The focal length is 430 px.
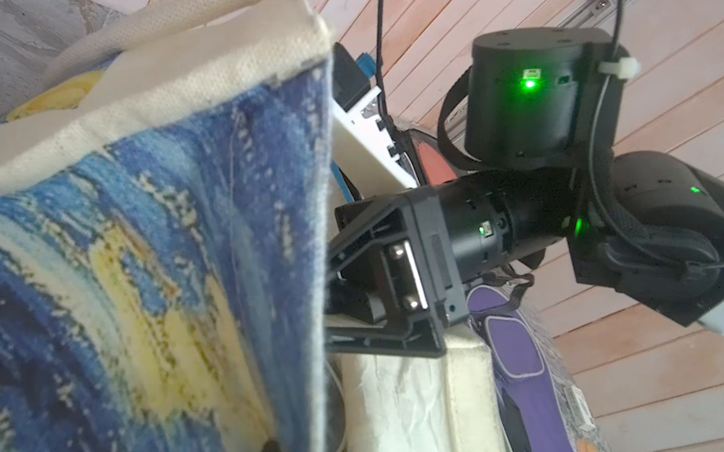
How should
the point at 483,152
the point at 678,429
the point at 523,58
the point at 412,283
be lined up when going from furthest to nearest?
1. the point at 678,429
2. the point at 483,152
3. the point at 523,58
4. the point at 412,283

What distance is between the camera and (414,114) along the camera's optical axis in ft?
2.982

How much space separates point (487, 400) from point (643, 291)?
10.0 cm

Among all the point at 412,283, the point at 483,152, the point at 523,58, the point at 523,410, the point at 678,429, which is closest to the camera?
the point at 412,283

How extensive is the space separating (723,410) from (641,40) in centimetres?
55.4

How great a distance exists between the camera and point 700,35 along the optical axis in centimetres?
76.5

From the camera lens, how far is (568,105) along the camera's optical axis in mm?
206

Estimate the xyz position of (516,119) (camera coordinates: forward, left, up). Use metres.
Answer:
(0.210, -0.068, 0.046)

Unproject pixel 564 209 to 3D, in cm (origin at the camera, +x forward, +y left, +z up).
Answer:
(24.6, -10.2, 0.9)

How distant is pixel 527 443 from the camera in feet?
1.847

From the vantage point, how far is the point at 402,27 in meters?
0.687

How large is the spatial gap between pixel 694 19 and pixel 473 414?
789mm

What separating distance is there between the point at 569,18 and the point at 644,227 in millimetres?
758

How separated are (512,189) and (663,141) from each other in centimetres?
69.7

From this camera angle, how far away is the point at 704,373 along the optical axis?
0.745m

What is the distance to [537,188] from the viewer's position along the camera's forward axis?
0.792 ft

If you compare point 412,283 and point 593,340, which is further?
point 593,340

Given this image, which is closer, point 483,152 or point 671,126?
point 483,152

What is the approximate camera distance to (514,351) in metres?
0.666

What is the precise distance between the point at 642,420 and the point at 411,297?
79.2 cm

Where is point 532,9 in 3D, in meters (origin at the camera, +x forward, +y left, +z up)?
(0.790, -0.283, 0.350)

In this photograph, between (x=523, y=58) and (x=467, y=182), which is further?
(x=467, y=182)

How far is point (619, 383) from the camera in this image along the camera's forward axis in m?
0.812
